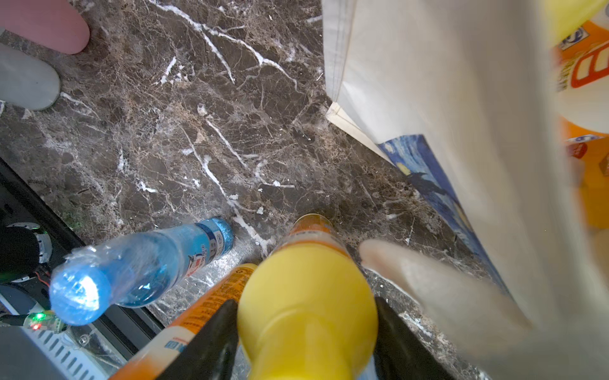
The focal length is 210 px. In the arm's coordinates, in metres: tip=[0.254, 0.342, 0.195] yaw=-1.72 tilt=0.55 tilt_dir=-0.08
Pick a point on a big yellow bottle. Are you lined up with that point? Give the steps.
Big yellow bottle: at (307, 319)
Going straight down, the gripper lands at: (310, 243)
Error right in the picture ~ 0.002 m
Error up in the picture ~ 0.009 m (as if seen from straight overhead; perspective puts the point's pixel below the landing spot)
Picture right, in the arm's axes = (cos(yaw), sin(yaw)) = (cos(-1.72), sin(-1.72)) = (-0.149, -0.989)
Picture up, in the arm's axes = (-sin(yaw), cos(yaw)) = (0.989, -0.149)
Move = error right * picture right + error up * picture up = 0.002 * (-0.149, -0.989) + 0.009 * (0.989, -0.149) = (0.009, -0.003) m
Goal = tip + move = (0.254, 0.342) + (0.009, -0.003) = (0.263, 0.339) m
Distance to move = sqrt(0.009**2 + (-0.003)**2) = 0.009 m
Lined up (within 0.02 m)? 0.009 < 0.02, so yes
